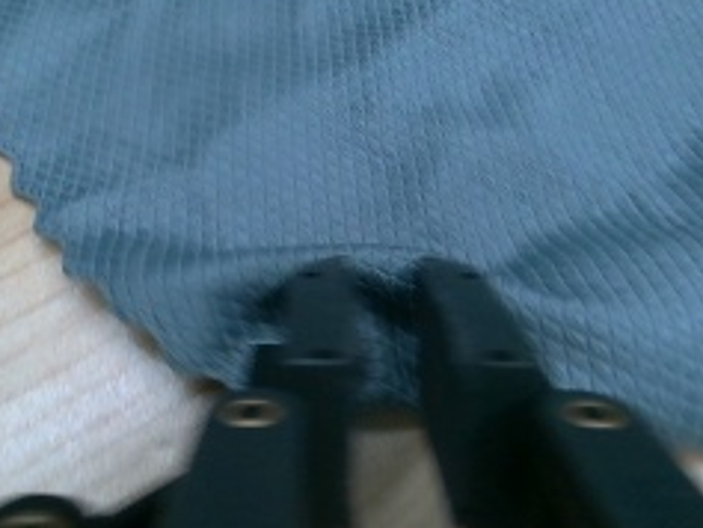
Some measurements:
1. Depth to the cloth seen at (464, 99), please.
About 0.129 meters.
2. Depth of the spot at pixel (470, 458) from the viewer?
About 0.074 meters.
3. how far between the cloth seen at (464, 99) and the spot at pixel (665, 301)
About 0.054 meters.
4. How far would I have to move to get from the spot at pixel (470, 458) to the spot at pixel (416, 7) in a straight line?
About 0.106 meters.
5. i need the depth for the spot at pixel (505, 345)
About 0.078 meters.
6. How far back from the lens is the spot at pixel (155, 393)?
About 0.105 meters.
